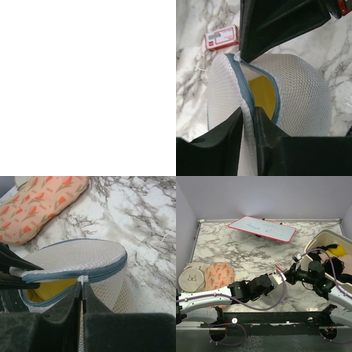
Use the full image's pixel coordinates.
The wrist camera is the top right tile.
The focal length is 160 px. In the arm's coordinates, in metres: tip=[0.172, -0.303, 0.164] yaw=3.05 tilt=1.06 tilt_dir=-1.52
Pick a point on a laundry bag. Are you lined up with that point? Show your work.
Laundry bag: at (305, 95)
Spot straight below the gripper: (271, 113)
Offset right in the image ≈ 0.053 m
Offset up in the image ≈ 0.014 m
Image right, in the arm's axes = (cos(yaw), sin(yaw)) = (cos(3.05), sin(3.05)) = (-0.996, 0.091)
Image up, in the arm's axes = (-sin(yaw), cos(yaw)) = (-0.091, -0.996)
Move = offset right × image right + offset up × image up = 0.053 × (-0.996, 0.091) + 0.014 × (-0.091, -0.996) = (-0.054, -0.009) m
Goal = tip + move = (0.172, -0.303) + (-0.054, -0.009) = (0.118, -0.312) m
Distance to move = √((-0.054)² + (-0.009)²) = 0.055 m
Lined up (within 0.02 m)? 0.055 ≥ 0.02, so no
